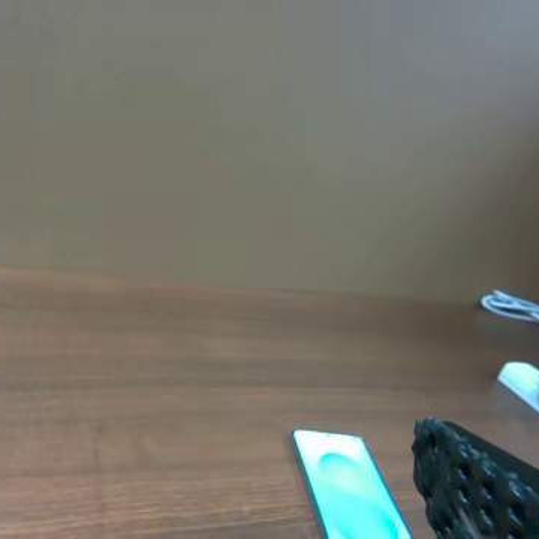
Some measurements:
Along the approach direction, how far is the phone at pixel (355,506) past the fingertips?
Around 7.3 inches.

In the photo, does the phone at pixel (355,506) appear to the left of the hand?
No.

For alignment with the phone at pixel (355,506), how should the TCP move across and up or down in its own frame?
Right: 4.8 inches, down: 10.2 inches.

